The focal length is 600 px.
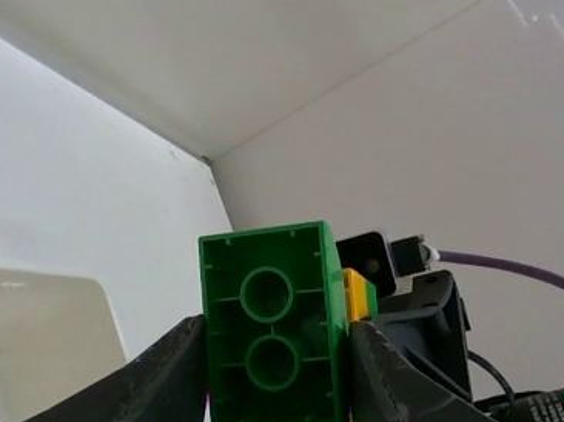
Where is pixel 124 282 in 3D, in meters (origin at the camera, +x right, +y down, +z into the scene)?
(-0.153, 0.070, 0.589)

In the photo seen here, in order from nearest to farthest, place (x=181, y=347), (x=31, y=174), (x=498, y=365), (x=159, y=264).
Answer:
1. (x=181, y=347)
2. (x=31, y=174)
3. (x=159, y=264)
4. (x=498, y=365)

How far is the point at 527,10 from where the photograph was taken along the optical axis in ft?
2.919

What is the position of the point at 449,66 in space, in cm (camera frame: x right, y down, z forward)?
(24.2, -20.6, 87.8)

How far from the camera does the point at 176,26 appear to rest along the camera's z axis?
731mm

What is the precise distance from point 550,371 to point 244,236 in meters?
0.693

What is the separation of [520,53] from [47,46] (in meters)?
0.606

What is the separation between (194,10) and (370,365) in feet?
2.200

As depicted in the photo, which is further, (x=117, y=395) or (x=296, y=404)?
(x=296, y=404)

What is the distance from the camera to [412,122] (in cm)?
87.9

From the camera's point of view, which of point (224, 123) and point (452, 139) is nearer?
point (452, 139)

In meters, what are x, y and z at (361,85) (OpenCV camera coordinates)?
(0.121, -0.189, 0.931)

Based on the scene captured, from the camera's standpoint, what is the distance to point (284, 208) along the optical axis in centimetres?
93.3

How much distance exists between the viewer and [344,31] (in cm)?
83.9

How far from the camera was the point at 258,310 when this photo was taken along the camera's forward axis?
140 mm

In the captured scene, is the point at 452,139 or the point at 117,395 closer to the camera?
the point at 117,395

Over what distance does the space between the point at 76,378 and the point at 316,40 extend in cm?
58.9

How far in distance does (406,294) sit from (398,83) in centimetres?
64.3

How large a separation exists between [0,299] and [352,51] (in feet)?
2.141

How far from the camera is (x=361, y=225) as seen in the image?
2.865ft

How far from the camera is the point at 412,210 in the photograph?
2.775ft

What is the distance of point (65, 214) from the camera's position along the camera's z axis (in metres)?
0.563

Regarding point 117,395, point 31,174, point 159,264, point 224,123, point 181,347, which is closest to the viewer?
point 117,395
